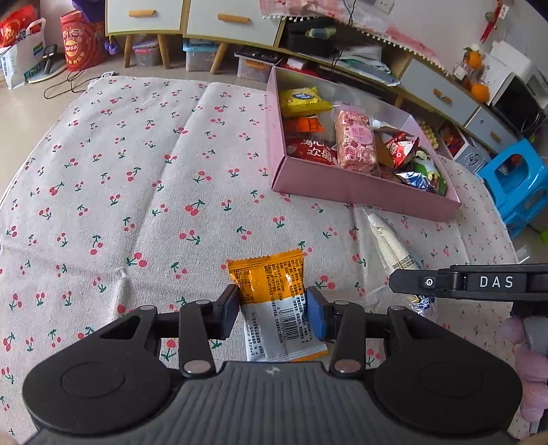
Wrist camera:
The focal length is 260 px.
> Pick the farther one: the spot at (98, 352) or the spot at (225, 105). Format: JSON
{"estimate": "spot at (225, 105)"}
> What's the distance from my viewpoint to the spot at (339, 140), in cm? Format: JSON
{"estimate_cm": 25.0}
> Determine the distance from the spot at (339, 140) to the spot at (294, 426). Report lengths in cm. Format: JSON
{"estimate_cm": 25.9}
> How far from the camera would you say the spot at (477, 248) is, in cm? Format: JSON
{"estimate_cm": 30.0}
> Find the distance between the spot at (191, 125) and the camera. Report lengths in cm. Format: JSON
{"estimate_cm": 26.4}
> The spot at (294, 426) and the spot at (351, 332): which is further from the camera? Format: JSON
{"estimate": "spot at (351, 332)"}
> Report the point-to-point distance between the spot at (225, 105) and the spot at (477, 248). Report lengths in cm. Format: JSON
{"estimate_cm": 42.2}
